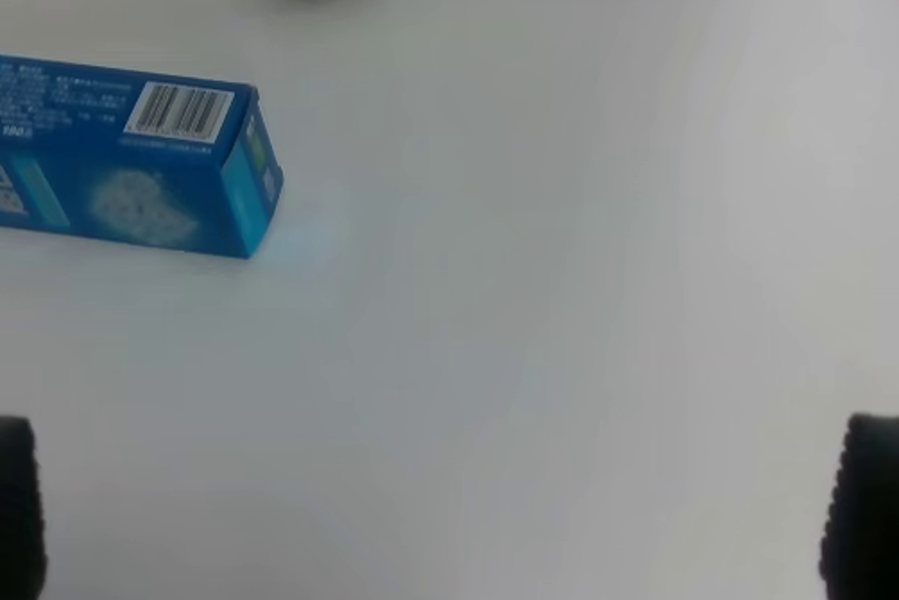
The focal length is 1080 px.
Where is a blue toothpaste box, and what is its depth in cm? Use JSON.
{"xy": [40, 151], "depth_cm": 39.6}
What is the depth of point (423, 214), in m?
0.436
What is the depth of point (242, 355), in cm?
40.1
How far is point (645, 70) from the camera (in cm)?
47.5
